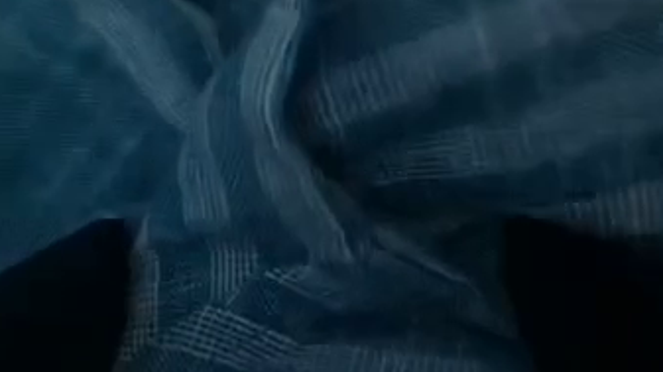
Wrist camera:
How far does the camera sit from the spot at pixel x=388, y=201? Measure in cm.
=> I'd say 10 cm.
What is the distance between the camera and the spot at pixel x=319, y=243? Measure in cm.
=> It's roughly 10 cm from the lens.
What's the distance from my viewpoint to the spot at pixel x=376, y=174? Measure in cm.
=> Estimated at 10 cm.
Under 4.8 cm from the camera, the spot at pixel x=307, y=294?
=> no
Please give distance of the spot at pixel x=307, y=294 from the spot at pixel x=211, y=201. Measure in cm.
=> It comes to 2 cm.
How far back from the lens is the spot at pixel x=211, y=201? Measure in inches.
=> I'd say 4 in.
